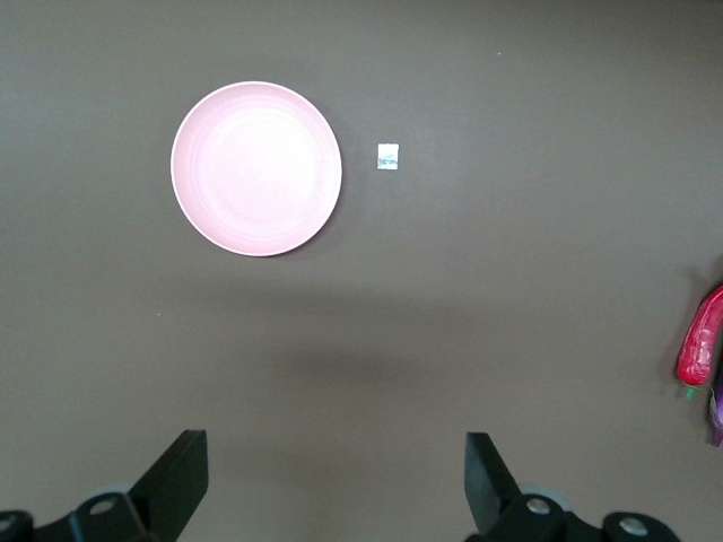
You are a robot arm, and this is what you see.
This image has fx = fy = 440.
> Quick check: the round pink matte plate wider than 11 inches?
no
> The round pink matte plate is how far from the camera? Tell me briefly.
Somewhere near 20.6 inches.
